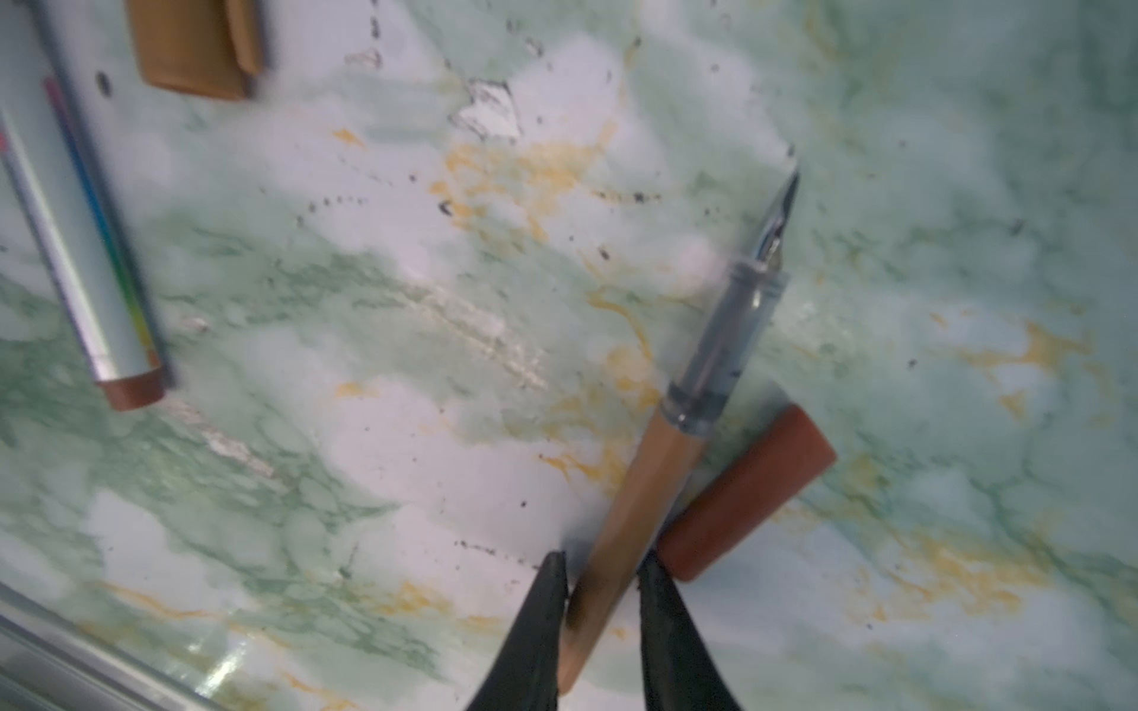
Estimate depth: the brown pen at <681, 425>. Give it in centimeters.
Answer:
About 7.2 centimeters.
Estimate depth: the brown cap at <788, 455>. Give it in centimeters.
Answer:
About 7.5 centimeters.
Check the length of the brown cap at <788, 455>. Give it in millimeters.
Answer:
I'd guess 42 millimeters.
